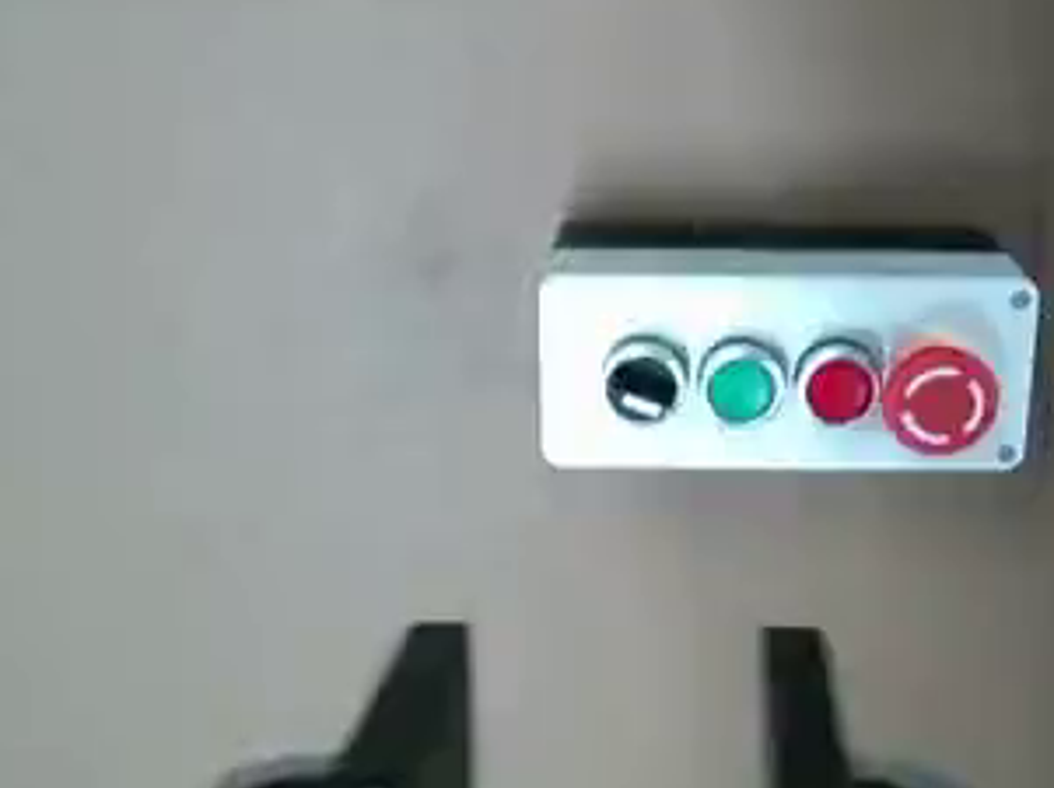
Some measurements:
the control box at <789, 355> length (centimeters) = 17.0
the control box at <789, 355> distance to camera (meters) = 0.464
